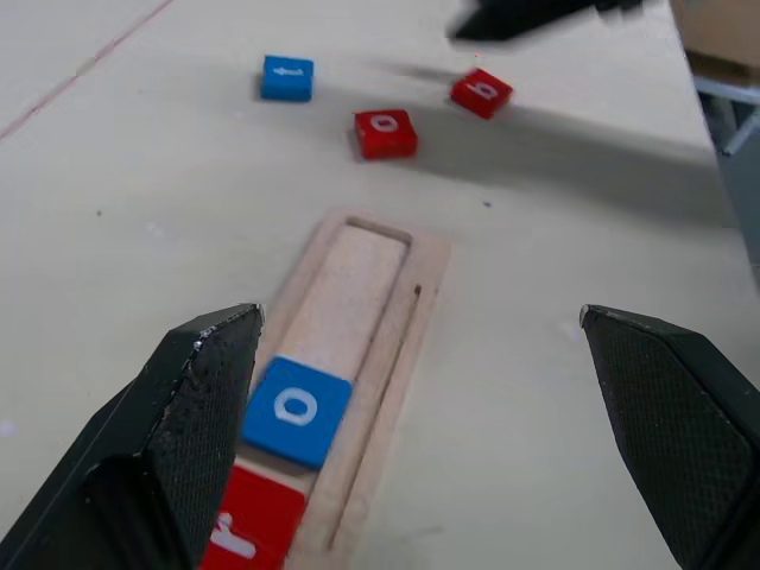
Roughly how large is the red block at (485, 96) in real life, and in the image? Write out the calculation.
Actual size: about 3.0 cm
Edge pixels: (459, 81), (502, 105)
Size in the image = sqrt((502 - 459)^2 + (105 - 81)^2) = 49 px
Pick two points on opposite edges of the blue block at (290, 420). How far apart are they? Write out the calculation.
Actual size: about 3.1 cm
Edge pixels: (278, 454), (311, 368)
Size in the image = sqrt((311 - 278)^2 + (454 - 368)^2) = 92 px
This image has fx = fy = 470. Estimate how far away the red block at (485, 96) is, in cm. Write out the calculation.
Depth = focal length * actual size / size in the image = 470 * 3.0 / 49 = 28.8 cm
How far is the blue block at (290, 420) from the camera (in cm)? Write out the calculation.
Depth = focal length * actual size / size in the image = 470 * 3.1 / 92 = 15.8 cm
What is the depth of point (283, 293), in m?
0.188
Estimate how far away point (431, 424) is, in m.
0.167
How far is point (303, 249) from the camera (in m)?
0.204
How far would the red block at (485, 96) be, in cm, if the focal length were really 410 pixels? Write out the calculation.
Depth = focal length * actual size / size in the image = 410 * 3.0 / 49 = 25.1 cm
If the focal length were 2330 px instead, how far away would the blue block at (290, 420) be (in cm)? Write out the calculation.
Depth = focal length * actual size / size in the image = 2330 * 3.1 / 92 = 78.5 cm
